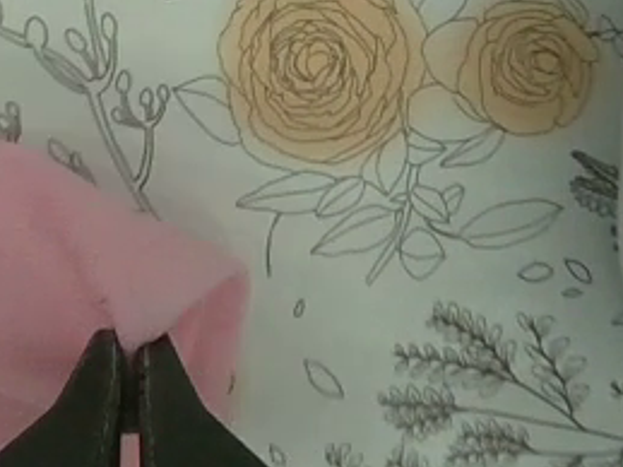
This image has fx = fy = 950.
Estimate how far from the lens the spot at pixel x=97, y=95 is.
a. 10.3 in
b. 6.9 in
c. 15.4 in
b. 6.9 in
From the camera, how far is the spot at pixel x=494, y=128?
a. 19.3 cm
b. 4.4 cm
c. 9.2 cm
a. 19.3 cm
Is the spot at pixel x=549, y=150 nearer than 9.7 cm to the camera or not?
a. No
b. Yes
a. No
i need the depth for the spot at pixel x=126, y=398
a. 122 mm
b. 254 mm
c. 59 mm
a. 122 mm
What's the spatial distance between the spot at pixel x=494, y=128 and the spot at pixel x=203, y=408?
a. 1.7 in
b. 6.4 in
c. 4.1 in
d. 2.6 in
c. 4.1 in
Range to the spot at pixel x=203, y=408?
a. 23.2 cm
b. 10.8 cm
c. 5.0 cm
b. 10.8 cm
